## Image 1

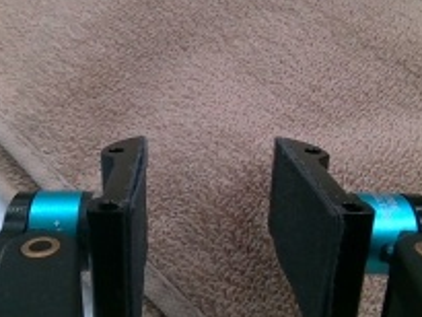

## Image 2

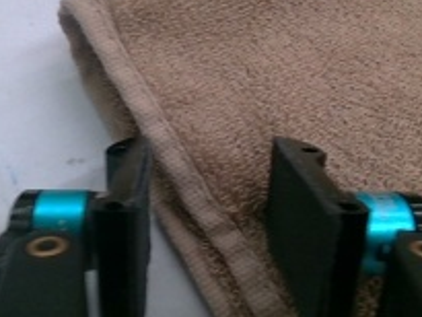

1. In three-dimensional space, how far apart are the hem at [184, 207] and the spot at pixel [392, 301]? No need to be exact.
About 5 centimetres.
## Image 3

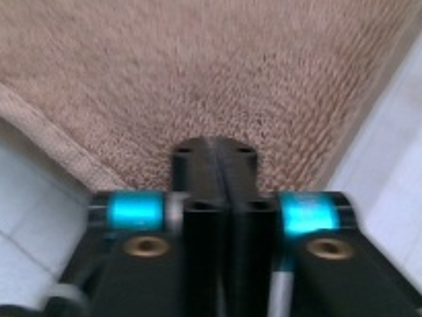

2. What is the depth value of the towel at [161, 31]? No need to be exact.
Roughly 15 centimetres.
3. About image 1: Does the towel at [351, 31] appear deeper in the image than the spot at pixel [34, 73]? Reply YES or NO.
YES
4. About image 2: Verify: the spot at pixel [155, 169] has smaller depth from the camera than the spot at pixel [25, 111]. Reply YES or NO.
YES
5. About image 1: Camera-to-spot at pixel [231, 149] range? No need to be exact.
About 12 centimetres from the camera.
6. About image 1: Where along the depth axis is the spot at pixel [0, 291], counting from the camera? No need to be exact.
Somewhere near 6 centimetres.
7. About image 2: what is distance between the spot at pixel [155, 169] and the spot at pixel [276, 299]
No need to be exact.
Approximately 4 centimetres.
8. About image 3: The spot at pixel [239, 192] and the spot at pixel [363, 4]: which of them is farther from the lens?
My answer is the spot at pixel [363, 4].
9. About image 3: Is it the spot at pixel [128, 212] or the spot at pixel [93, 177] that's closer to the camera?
That's the spot at pixel [128, 212].
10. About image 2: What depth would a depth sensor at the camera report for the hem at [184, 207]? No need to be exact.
Somewhere near 10 centimetres.
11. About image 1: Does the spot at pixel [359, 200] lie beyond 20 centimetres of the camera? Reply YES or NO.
NO
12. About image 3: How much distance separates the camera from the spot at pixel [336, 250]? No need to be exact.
About 8 centimetres.
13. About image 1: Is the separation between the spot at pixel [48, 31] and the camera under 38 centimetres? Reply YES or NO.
YES
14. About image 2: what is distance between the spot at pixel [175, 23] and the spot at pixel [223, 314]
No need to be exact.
Best guess: 7 centimetres.
